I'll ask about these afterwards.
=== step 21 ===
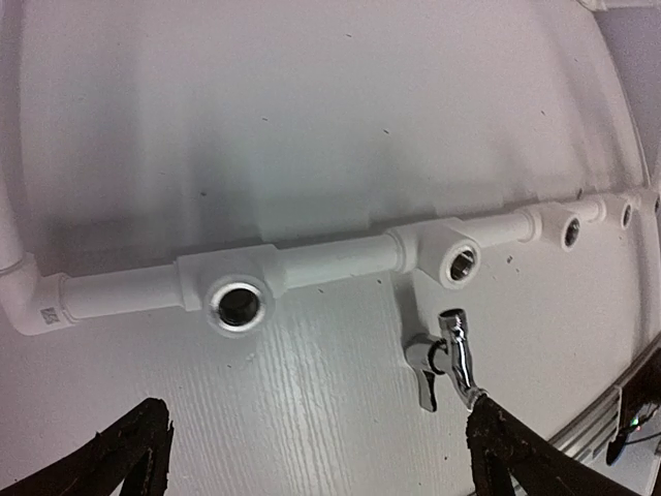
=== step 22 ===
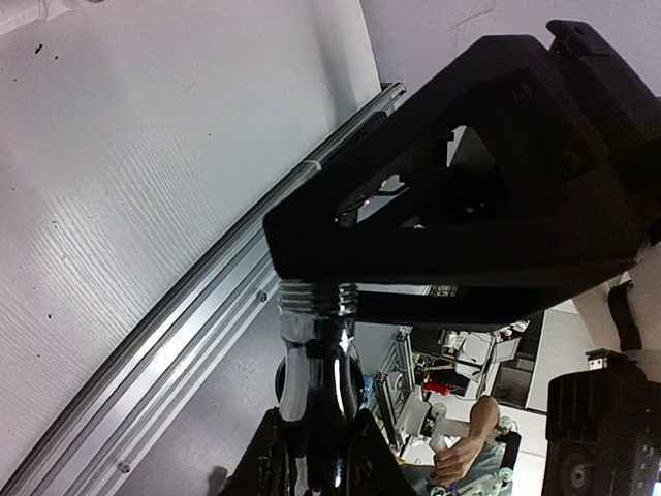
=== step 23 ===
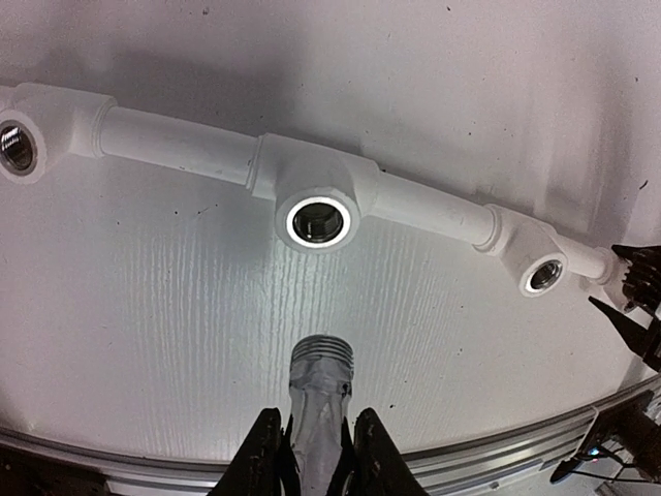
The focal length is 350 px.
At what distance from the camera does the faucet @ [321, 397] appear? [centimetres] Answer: Around 8.2 cm
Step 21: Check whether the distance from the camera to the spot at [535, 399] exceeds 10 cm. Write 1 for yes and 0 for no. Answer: 1
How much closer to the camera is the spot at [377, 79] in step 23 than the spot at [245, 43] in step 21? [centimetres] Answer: 5.2 cm
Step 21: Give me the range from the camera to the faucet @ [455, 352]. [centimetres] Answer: Around 22.2 cm
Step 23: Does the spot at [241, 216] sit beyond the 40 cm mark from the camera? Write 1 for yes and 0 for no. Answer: 0
